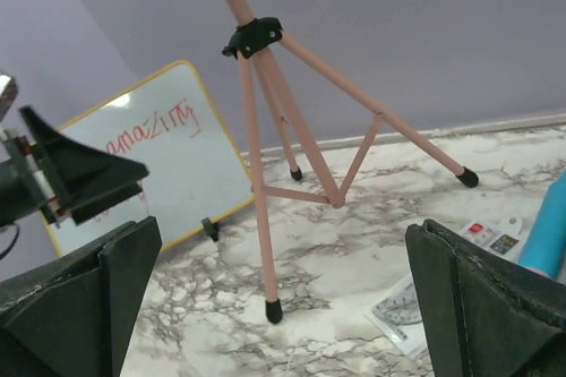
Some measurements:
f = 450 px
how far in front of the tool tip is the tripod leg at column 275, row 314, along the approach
12.5 cm
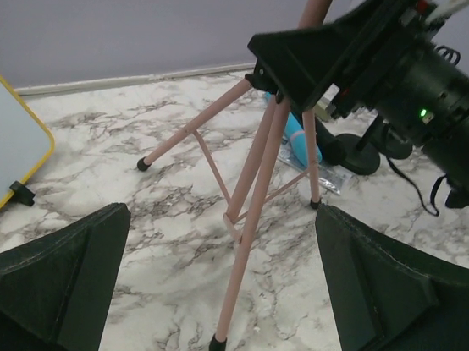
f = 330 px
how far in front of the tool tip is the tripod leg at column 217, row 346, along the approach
0.8 cm
